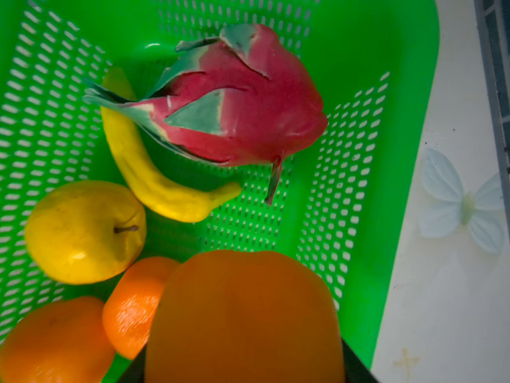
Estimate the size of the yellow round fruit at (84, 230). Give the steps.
Real span ~ 6.8 cm
Opposite edges: (81, 181), (89, 283)
Span in pixels = sqrt((89 - 81)**2 + (283 - 181)**2) = 102 px
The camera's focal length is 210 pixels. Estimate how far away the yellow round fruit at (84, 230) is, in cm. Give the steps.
Distance from the camera = focal length * real span / span in pixels = 210 * 6.8 / 102 = 14.0 cm
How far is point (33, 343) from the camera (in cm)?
14.7
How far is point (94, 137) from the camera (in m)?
0.19
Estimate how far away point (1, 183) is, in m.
0.14
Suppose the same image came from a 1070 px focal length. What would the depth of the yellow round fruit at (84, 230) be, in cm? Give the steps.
Distance from the camera = focal length * real span / span in pixels = 1070 * 6.8 / 102 = 71.3 cm
